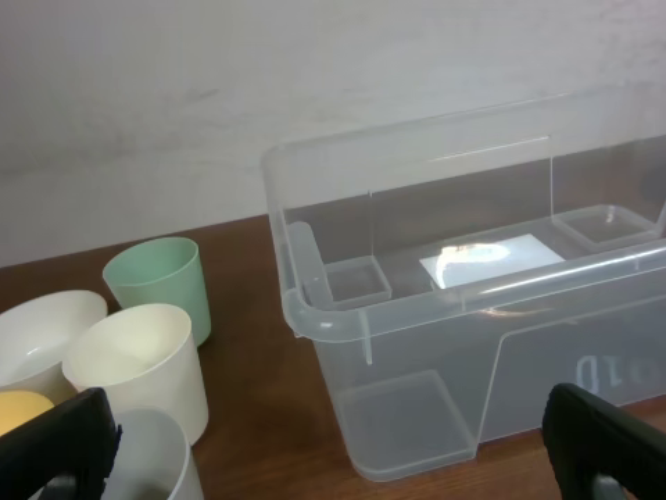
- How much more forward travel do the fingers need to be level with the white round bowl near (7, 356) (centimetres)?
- It's 24.4 centimetres.
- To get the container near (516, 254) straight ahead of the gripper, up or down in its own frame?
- Move the gripper down.
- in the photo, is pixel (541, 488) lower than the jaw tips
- Yes.
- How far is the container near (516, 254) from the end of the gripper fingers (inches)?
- Approximately 15.4 inches.
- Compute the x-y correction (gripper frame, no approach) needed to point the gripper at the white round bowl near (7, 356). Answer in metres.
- Shift 0.291 metres left and 0.186 metres down.
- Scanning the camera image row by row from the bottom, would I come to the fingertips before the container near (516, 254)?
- Yes.
